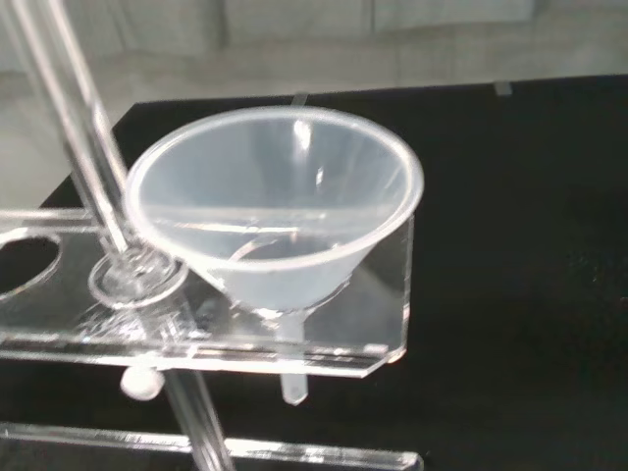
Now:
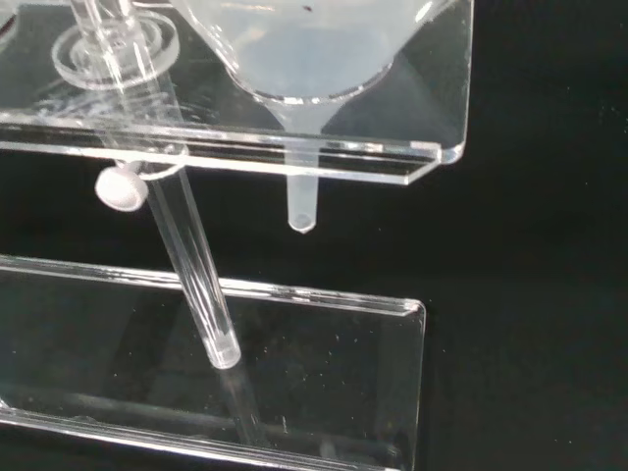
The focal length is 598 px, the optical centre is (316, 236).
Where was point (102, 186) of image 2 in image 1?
[126, 381]
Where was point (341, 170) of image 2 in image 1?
[317, 366]
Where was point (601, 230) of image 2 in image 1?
[581, 372]
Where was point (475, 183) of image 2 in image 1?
[462, 331]
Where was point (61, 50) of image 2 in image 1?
[96, 277]
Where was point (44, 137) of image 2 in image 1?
[83, 350]
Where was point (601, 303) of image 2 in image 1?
[587, 445]
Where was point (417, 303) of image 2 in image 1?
[415, 457]
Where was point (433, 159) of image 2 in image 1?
[381, 358]
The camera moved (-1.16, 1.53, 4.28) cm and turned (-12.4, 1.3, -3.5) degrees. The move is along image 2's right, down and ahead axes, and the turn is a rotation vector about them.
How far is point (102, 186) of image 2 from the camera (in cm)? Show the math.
Same point in image 1: (126, 381)
Lens distortion: small
With the camera's turn undone = (126, 381) rotated by (12.4, -1.3, 3.5) degrees = (112, 238)
Shift in y = 238 - 186 = 52 px
Pixels from centre = 238 - 236 = 2 px
Depth = (focal length * move down - pixels from centre * move ahead) / shift = (598 * 1.53 - 2 * 4.28) / 52 = (914.94 - 8.56) / 52 = 906.38 / 52 = 17.4 cm
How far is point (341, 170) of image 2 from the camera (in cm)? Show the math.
Same point in image 1: (317, 366)
Lens distortion: small
With the camera's turn undone = (317, 366) rotated by (12.4, -1.3, 3.5) degrees = (300, 234)
Shift in y = 234 - 170 = 64 px
Pixels from centre = 234 - 236 = -2 px
Depth = (focal length * move down - pixels from centre * move ahead) / shift = (598 * 1.53 - (-2) * 4.28) / 64 = (914.94 - (-8.56)) / 64 = 923.5 / 64 = 14.4 cm
